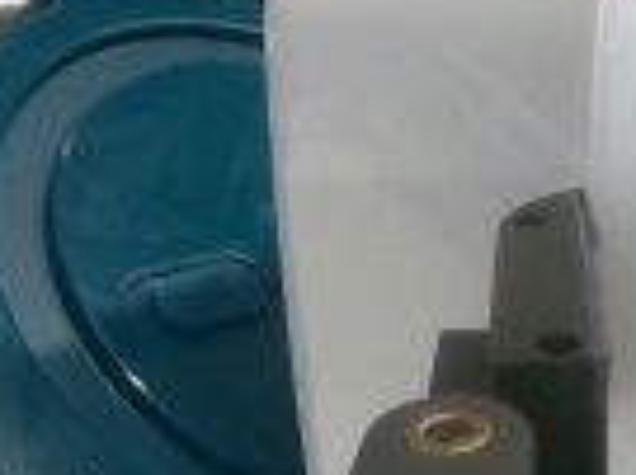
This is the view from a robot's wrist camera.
Question: What's the z-distance of the spot located at (614, 96) from the camera? I need it in cm. Roughly is fine. Format: JSON
Answer: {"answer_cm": 11}

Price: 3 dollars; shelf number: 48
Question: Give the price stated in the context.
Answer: The stated price is 3 dollars.

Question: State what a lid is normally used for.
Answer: A lid is normally used to cover and close a container.

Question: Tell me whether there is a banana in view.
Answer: No, there isn't.

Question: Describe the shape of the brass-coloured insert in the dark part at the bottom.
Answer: It is ring-shaped, with a hole in the middle.

